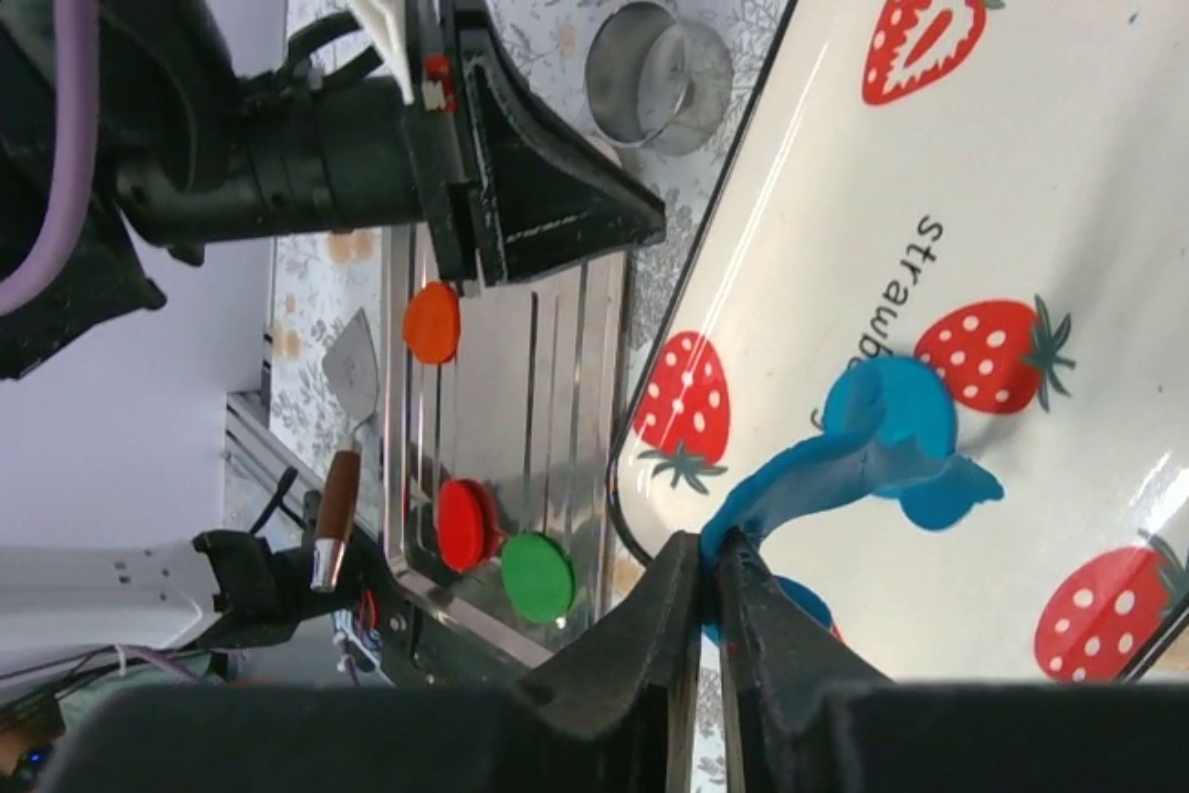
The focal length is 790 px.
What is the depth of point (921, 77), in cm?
32.4
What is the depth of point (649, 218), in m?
0.359
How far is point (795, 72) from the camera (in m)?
0.362
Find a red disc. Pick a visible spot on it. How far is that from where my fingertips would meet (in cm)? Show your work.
Where the fingertips would meet: pixel (710, 545), depth ≈ 14.9 cm
Red disc: pixel (462, 519), depth ≈ 57.2 cm
Forward = object depth - fingertip depth = 57.2 - 14.9 = 42.3 cm
Right of the fingertips ≈ -18.1 cm
Down from the fingertips ≈ 3.4 cm
Distance = √(forward² + right² + down²) = √(42.3² + (-18.1)² + 3.4²) = 46.1 cm
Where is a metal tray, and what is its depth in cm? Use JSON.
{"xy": [499, 419], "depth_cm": 54.4}
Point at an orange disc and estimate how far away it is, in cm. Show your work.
Pixel: (430, 329)
Edges: (431, 282), (431, 364)
Size in pixels = 364 - 282 = 82 px
Actual size ≈ 5.9 cm
Depth = focal length · actual size / size in pixels = 790 · 5.9 / 82 = 56.8 cm
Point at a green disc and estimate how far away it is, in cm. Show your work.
Pixel: (537, 570)
Edges: (534, 535), (542, 622)
Size in pixels = √((542 - 534)² + (622 - 535)²) = 87 px
Actual size ≈ 6.0 cm
Depth = focal length · actual size / size in pixels = 790 · 6.0 / 87 = 54.5 cm
